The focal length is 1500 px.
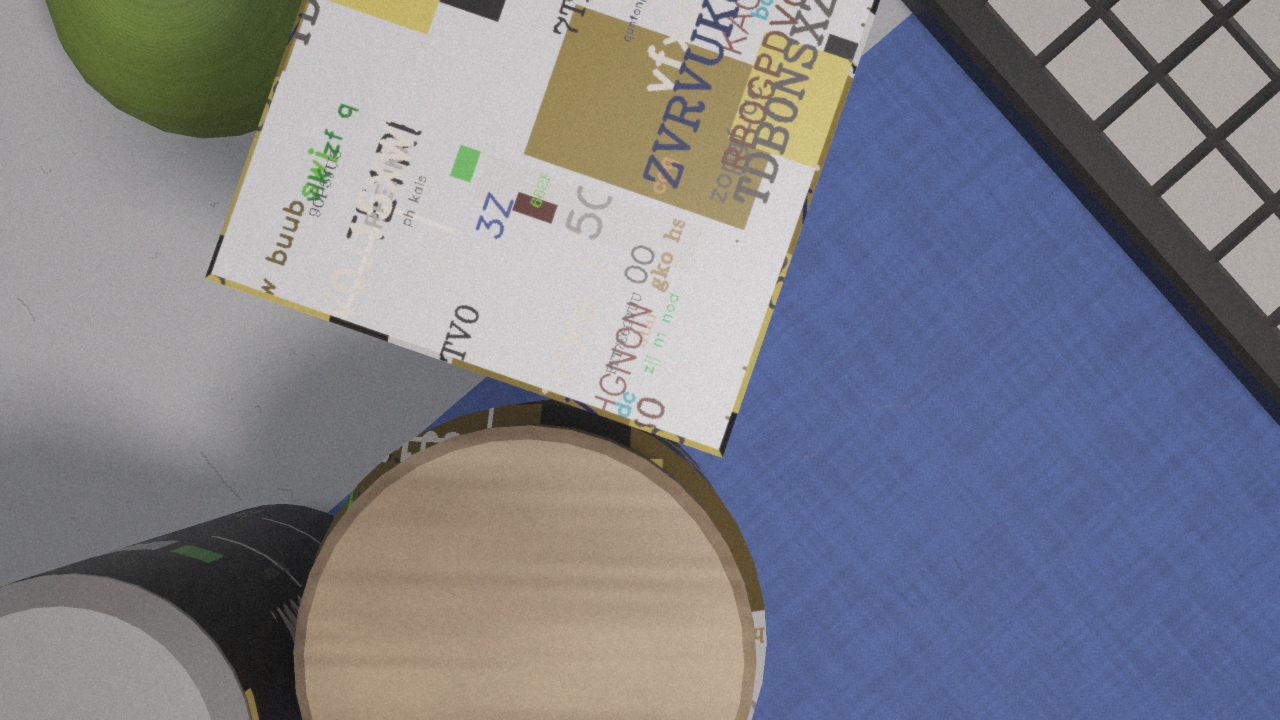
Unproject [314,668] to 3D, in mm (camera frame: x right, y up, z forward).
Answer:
(-48, -46, 222)

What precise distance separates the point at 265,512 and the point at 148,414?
0.156ft

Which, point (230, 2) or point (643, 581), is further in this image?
point (230, 2)

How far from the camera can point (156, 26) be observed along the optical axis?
0.290 meters

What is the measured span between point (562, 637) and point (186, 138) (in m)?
0.180

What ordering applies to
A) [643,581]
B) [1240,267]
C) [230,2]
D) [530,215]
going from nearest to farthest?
[530,215] < [643,581] < [230,2] < [1240,267]

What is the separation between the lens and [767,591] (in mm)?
343

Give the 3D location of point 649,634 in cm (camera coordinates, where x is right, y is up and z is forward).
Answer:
(0.1, -4.1, 22.2)

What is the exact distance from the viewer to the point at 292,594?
262mm

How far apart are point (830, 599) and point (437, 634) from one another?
14.2 centimetres

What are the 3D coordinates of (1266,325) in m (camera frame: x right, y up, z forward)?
(0.138, 0.008, 0.330)

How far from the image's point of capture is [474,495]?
22.2 cm

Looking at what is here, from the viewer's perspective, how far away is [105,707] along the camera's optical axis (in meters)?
0.209

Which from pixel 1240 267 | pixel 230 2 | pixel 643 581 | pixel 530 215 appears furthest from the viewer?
pixel 1240 267

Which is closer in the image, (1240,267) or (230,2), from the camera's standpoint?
(230,2)

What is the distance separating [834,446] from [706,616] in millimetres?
128

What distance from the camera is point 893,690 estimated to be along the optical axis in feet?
1.124

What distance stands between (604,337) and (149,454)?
0.201 m

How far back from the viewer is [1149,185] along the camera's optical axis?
0.328m

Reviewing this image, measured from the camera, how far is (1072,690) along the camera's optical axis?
0.342 meters

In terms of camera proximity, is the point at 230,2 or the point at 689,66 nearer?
the point at 689,66

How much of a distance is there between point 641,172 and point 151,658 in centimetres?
9.9

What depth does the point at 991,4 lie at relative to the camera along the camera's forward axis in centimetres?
32.8
